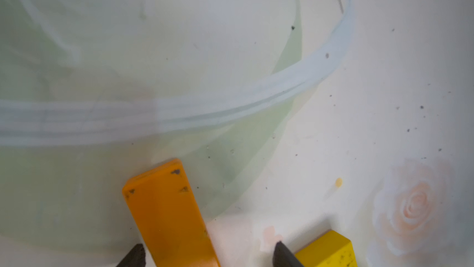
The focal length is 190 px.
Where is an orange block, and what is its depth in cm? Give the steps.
Position in the image: (157, 193)
Edges: (153, 258), (208, 237)
Size in pixels = √((208 − 153)² + (258 − 237)²) = 59 px
True size ≈ 2.9 cm
Distance = focal length × true size / size in pixels = 190 × 2.9 / 59 = 9.3 cm
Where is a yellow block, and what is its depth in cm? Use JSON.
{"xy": [326, 258], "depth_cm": 12.4}
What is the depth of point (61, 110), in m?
0.088
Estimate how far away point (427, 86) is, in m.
0.147
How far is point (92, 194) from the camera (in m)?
0.096
